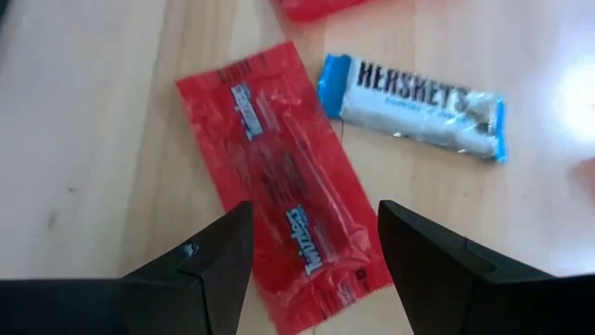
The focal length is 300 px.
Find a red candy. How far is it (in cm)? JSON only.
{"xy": [280, 167], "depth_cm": 12.1}
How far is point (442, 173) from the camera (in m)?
0.14
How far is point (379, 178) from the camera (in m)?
0.13
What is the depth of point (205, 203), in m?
0.12
